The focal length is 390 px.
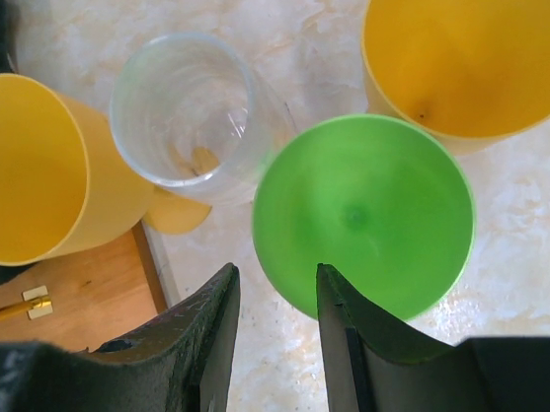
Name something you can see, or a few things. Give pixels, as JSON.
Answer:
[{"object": "green wine glass", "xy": [364, 216]}, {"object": "yellow glass", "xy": [32, 166]}, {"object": "clear glass", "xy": [186, 126]}]

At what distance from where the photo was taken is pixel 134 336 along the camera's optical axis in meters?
0.081

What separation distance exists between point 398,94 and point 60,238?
0.214m

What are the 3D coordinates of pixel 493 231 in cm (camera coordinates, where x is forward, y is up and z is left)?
(28.7, -1.9, -16.7)

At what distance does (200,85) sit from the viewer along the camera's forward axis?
17.7 cm

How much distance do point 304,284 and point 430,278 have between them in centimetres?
5.1

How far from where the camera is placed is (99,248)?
1.073 feet

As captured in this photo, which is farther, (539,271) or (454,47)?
(539,271)

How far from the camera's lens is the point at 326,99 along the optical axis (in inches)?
12.32

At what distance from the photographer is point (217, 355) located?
0.315 feet

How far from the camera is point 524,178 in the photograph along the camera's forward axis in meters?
0.283

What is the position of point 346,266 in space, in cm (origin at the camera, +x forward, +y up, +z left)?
(20.9, -3.3, -3.9)

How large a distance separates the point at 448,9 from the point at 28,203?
0.799 ft

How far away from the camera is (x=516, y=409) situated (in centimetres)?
3.0

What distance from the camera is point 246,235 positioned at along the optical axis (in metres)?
0.323

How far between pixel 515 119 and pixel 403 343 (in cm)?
13.1
